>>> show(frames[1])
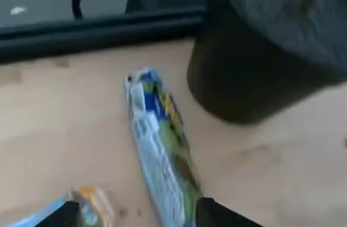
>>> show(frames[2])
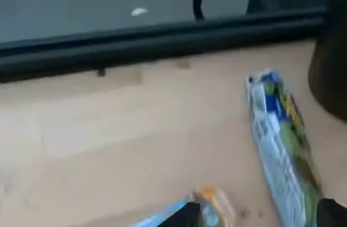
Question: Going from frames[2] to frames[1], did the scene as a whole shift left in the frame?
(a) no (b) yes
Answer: b

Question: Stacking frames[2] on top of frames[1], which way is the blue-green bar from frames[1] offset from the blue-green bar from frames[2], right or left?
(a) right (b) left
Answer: b

